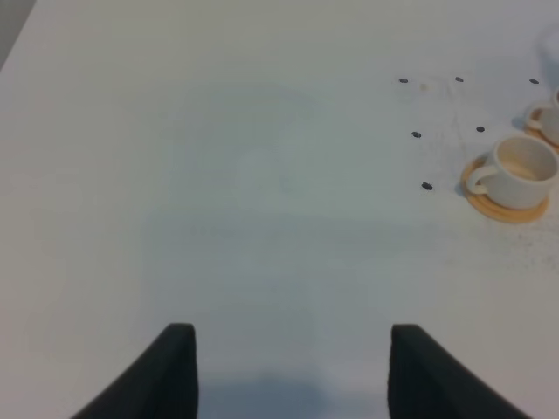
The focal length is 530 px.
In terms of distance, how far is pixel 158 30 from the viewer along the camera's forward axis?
54.4cm

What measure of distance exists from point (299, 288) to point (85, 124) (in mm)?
236

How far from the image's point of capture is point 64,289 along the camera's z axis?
352mm

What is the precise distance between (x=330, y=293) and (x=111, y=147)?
21.7 cm

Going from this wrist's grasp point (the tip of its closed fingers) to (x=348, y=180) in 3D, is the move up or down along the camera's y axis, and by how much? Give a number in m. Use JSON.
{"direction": "up", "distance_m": 0.056}

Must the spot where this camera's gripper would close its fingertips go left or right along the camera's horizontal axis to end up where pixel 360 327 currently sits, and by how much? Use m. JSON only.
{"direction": "right", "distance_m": 0.046}

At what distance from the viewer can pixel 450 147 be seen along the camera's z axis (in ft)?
1.490

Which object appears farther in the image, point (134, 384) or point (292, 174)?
point (292, 174)

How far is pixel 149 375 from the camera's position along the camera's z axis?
0.095 metres

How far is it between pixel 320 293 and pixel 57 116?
0.275 metres

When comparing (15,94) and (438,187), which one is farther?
(15,94)

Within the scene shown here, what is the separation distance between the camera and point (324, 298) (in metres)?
0.357

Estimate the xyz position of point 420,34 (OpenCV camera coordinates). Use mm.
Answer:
(143, -187, 559)

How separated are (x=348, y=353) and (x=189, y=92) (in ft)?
0.910

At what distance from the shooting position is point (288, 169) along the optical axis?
0.428 meters

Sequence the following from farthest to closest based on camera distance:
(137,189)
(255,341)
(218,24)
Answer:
(218,24) > (137,189) > (255,341)

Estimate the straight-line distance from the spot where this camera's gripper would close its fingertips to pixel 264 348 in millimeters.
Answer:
217

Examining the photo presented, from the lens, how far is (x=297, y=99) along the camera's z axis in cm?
48.4

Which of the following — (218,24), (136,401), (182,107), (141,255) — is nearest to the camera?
(136,401)

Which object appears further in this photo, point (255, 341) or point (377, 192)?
point (377, 192)

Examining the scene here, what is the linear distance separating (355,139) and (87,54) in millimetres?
271

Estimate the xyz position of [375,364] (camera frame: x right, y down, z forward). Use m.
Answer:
(0.056, 0.094, 0.330)

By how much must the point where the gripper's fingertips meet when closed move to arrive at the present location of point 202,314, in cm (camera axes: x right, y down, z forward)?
(-5.7, 3.6, 22.2)

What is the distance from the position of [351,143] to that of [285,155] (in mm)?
59

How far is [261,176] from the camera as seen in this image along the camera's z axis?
422mm

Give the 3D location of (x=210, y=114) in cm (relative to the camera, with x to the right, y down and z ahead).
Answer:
(-6.5, -8.6, 46.5)

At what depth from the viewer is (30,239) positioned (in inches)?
14.74
